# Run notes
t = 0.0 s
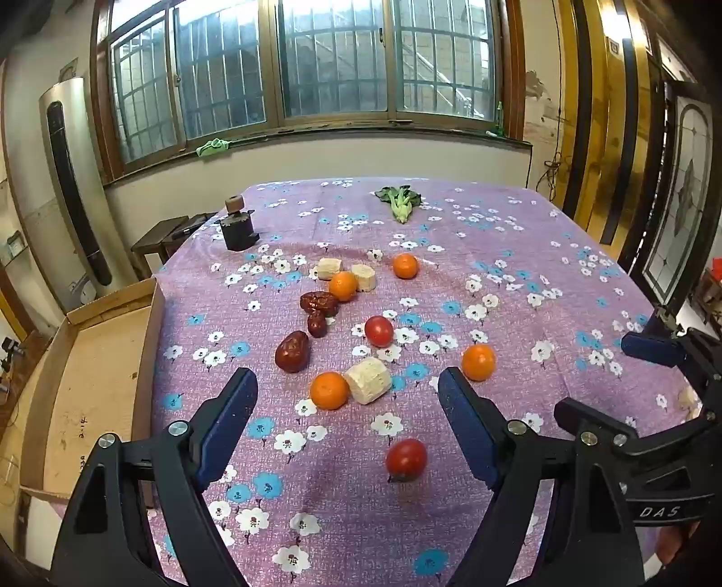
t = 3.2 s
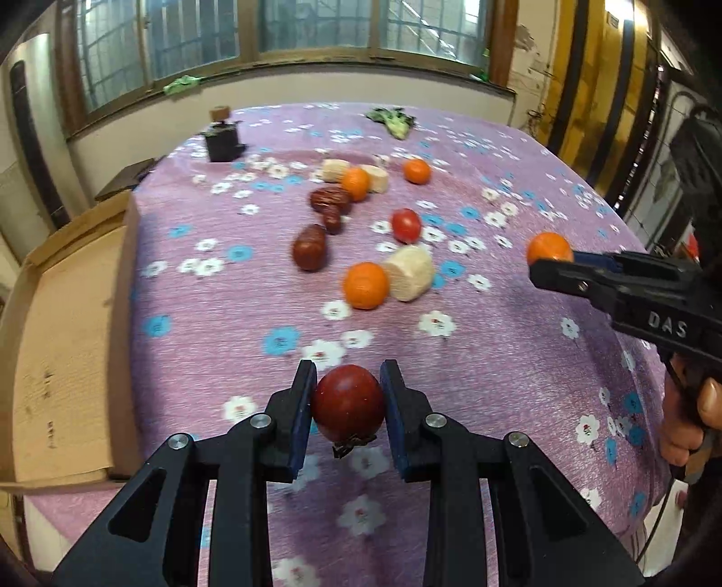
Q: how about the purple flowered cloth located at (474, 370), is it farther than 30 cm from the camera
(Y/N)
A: N
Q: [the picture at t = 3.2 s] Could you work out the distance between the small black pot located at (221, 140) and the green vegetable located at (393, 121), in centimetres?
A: 32.2
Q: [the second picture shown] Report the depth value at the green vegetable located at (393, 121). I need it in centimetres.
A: 46.2
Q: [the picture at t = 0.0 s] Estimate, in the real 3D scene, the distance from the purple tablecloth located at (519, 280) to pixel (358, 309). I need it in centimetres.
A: 24.6
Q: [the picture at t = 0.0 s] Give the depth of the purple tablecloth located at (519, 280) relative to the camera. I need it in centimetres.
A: 35.6
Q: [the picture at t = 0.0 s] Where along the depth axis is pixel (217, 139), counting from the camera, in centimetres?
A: 124.0
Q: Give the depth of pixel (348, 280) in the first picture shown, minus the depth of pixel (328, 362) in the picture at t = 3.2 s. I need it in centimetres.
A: 15.9
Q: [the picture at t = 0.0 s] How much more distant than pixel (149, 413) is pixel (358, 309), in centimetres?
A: 13.0
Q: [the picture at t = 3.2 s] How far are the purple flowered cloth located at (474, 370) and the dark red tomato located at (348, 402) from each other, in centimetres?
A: 11.2
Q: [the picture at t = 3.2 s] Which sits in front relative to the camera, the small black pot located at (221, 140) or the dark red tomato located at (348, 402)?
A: dark red tomato
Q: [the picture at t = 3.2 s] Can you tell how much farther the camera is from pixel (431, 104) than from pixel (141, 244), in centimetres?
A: 87.7
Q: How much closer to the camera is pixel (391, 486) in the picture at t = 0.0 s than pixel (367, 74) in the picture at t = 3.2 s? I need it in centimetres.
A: 85.1
